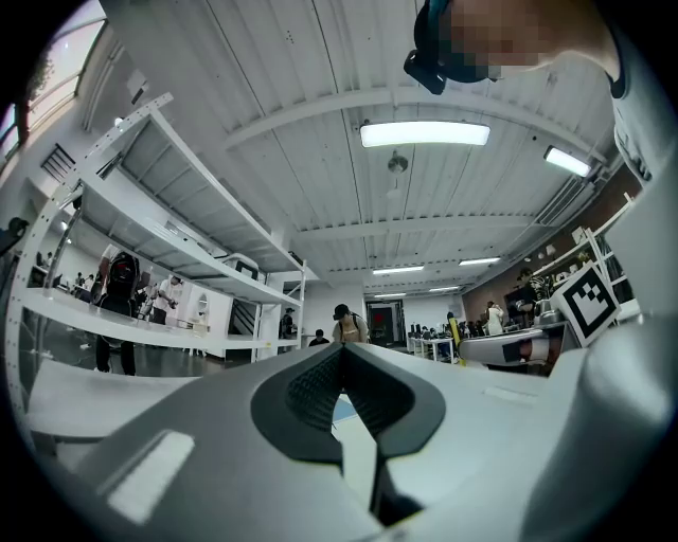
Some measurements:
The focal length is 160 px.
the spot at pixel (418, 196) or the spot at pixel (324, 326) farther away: The spot at pixel (324, 326)
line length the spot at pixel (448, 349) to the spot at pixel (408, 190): 15 feet
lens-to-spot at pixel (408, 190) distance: 7 feet
